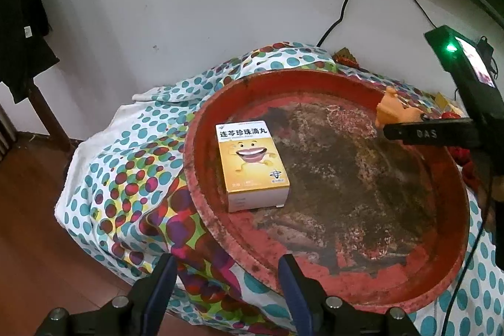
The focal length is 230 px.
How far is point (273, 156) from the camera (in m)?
0.190
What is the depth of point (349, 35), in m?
0.339
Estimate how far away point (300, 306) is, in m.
0.075
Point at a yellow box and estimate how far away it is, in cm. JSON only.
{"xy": [256, 177], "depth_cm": 17.6}
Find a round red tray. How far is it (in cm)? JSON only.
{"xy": [372, 221], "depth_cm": 17.8}
